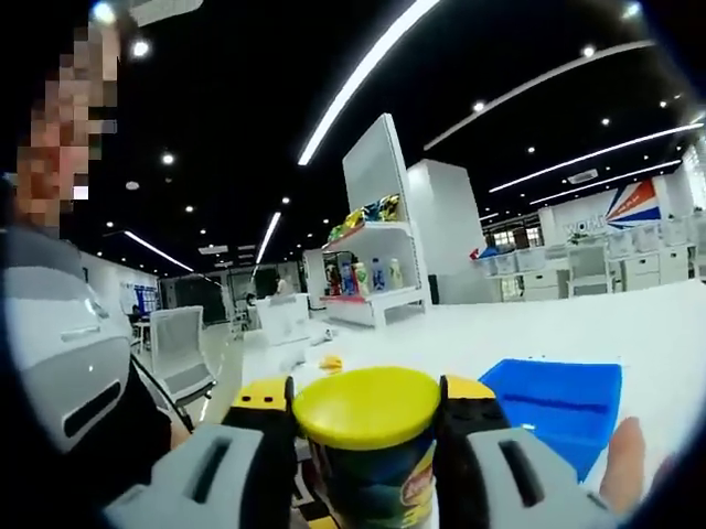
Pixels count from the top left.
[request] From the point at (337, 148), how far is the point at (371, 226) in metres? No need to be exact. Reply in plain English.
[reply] The distance is about 2.4 metres.
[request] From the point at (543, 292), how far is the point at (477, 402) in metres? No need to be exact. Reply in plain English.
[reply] The distance is about 2.5 metres.
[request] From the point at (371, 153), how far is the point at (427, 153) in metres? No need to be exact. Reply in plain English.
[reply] The distance is about 2.2 metres.
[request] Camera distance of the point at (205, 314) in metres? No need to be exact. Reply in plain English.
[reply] Its depth is about 5.4 metres.
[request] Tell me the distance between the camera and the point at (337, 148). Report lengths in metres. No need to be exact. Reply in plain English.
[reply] Somewhere near 3.0 metres.
